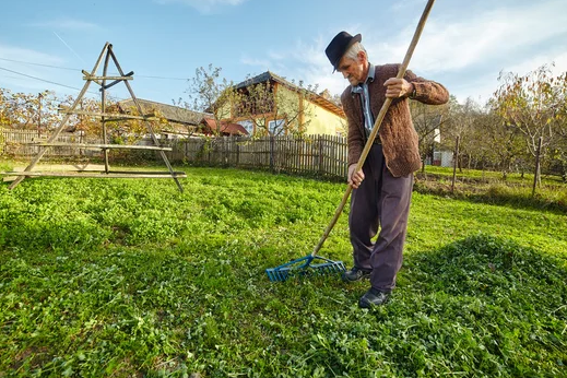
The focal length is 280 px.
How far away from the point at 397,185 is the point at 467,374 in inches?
56.6

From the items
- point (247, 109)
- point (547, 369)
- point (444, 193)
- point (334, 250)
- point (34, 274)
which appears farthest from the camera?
point (247, 109)

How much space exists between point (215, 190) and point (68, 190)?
2880mm

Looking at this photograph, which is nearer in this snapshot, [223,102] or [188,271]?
[188,271]

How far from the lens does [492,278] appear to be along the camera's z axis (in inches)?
125

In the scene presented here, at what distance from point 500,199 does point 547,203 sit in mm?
1109

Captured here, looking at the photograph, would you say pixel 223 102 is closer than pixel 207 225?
No

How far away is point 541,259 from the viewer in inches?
143

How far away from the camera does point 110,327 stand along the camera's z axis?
80.4 inches

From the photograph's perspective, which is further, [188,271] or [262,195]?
[262,195]

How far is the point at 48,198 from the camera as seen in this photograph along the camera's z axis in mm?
4649

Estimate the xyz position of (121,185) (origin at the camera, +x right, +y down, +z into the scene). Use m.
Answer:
(-3.58, -0.09, 6.16)

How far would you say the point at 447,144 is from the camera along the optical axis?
2631 cm

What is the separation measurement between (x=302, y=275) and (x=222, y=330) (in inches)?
47.6

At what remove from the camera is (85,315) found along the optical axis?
7.09 ft

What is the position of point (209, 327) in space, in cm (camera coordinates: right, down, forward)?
(-57, 105, 218)

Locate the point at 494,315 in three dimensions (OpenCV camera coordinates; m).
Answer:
(1.73, 1.03, 2.43)

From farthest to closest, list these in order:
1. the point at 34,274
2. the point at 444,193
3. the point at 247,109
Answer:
1. the point at 247,109
2. the point at 444,193
3. the point at 34,274

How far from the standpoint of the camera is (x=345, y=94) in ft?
9.75

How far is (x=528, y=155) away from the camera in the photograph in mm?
17065

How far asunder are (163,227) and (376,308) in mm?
3218

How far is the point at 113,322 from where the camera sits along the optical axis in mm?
2142

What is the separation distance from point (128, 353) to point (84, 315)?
1.95 ft
